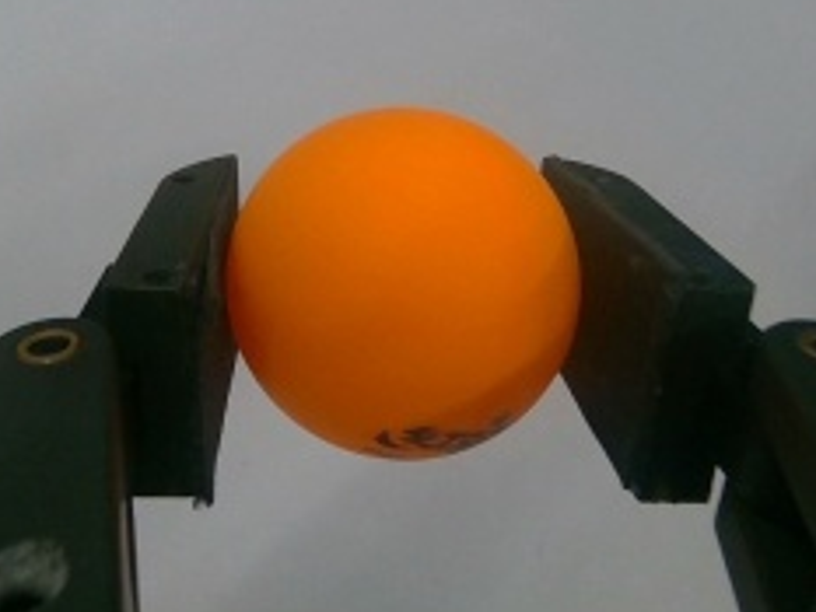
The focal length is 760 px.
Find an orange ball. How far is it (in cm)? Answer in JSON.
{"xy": [400, 278], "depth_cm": 7.9}
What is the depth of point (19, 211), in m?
0.221
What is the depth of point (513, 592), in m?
0.185
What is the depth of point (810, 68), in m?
0.321
